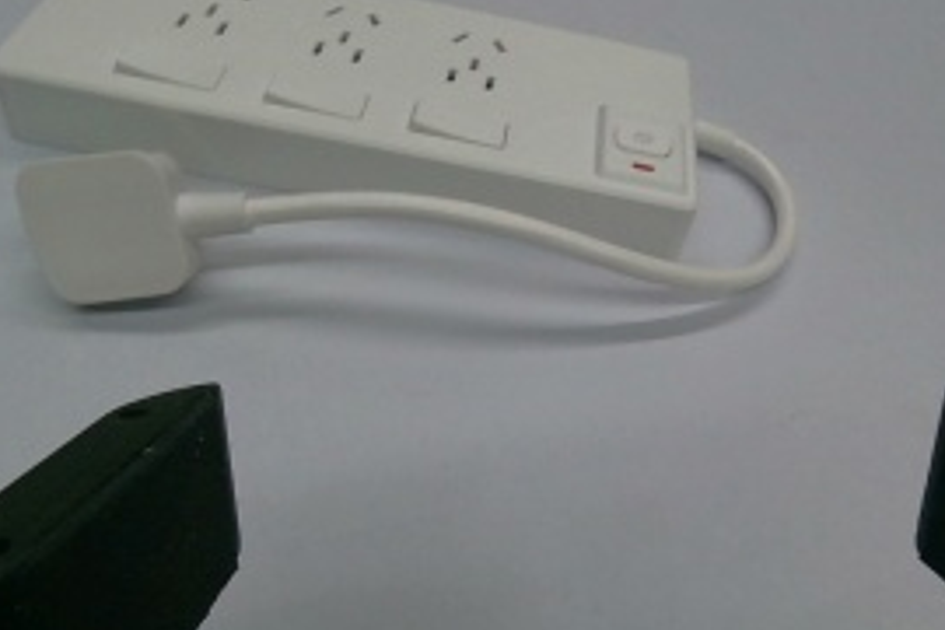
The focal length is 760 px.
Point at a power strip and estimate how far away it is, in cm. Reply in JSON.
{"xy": [302, 89], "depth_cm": 23.0}
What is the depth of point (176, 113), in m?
0.222
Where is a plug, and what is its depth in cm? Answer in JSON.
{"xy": [113, 225], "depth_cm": 18.9}
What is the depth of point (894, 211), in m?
0.287
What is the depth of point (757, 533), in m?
0.199
